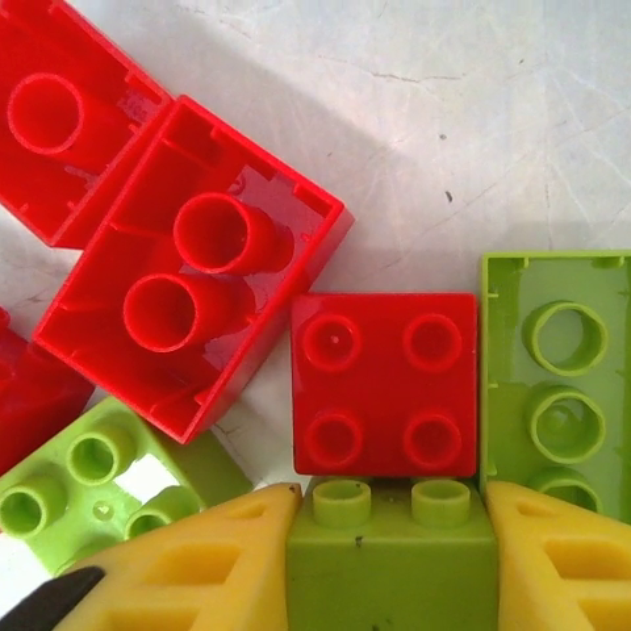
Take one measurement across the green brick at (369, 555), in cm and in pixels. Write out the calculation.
Actual span ~ 3.1 cm
Endpoints: (287, 555), (497, 555)
Apparent span = 497 - 287 = 210 px
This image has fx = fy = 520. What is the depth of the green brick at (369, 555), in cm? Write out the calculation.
Depth = focal length * actual span / apparent span = 520 * 3.1 / 210 = 7.7 cm
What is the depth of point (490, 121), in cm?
10.2
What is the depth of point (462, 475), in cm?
8.5
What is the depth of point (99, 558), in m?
0.065
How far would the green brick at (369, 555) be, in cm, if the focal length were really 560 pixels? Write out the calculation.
Depth = focal length * actual span / apparent span = 560 * 3.1 / 210 = 8.3 cm
